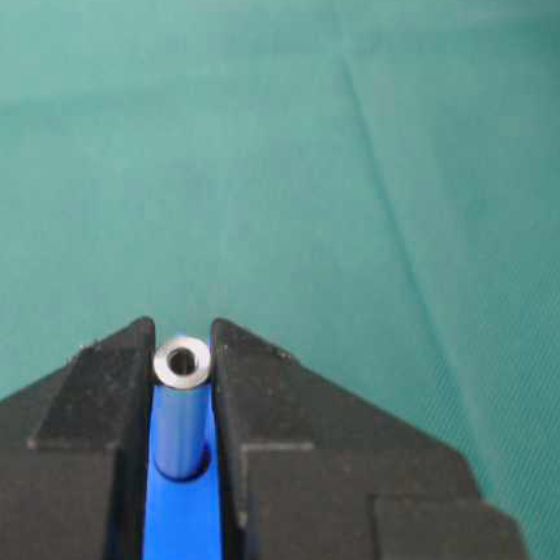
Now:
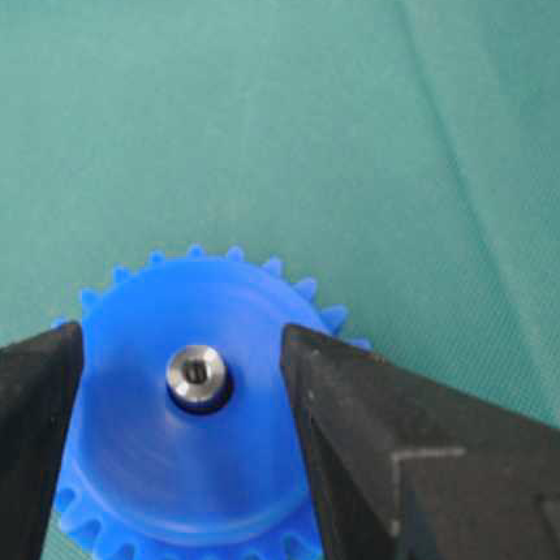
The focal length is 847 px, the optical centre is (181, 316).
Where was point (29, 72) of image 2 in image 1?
[37, 173]
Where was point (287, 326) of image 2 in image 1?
moved
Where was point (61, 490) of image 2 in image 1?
hidden
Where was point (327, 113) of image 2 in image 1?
[297, 214]
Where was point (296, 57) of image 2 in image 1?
[271, 164]
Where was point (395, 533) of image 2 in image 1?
on the gripper
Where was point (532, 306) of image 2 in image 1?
[471, 387]
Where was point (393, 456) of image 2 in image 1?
on the gripper
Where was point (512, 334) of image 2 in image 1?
[454, 411]
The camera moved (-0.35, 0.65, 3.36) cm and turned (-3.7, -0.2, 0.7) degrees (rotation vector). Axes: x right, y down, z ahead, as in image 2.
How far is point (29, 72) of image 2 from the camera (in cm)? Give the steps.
In image 1: (37, 173)
Lens distortion: small
With the camera's turn undone = (37, 173) rotated by (3.7, 0.2, -0.7) degrees = (36, 118)
Shift in y = 118 - 72 = 46 px
Pixels from centre = 118 - 316 = -198 px
Depth = (focal length · move down - pixels from centre · move ahead) / shift = (847 · 0.65 - (-198) · 3.36) / 46 = (550.55 - (-665.28)) / 46 = 1215.83 / 46 = 26.4 cm
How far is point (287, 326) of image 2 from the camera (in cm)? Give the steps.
In image 1: it moved, so can't triangulate
Depth ≈ 15.9 cm
